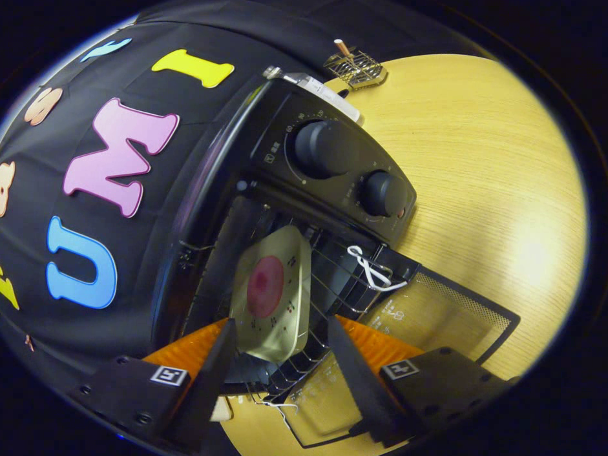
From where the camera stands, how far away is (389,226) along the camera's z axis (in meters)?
0.182

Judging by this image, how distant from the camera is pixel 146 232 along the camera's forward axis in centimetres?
49.7

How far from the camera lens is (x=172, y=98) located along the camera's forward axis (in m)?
0.447

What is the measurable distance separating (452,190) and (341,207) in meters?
0.148

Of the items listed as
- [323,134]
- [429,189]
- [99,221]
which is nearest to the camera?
[323,134]

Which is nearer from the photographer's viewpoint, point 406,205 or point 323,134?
point 323,134

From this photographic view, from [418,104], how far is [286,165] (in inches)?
12.01

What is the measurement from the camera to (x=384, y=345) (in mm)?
91

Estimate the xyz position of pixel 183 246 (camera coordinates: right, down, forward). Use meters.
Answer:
(-0.060, 0.010, 0.093)

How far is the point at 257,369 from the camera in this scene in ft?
0.708

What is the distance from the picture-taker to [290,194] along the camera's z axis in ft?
0.381

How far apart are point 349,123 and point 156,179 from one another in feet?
1.932

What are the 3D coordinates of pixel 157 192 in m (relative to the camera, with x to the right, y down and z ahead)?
(-0.418, -0.126, 0.498)

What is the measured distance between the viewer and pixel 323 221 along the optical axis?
140 mm

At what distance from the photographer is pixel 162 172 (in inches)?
19.52

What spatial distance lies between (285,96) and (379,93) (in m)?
0.365

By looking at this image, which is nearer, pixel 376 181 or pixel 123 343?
pixel 376 181

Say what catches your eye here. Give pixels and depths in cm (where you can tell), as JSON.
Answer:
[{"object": "pale plate", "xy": [281, 254]}, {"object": "wooden handle", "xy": [343, 49]}, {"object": "wire rack", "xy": [338, 283]}, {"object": "table", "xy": [478, 157]}, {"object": "black toaster oven", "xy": [271, 144], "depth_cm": 9.8}]
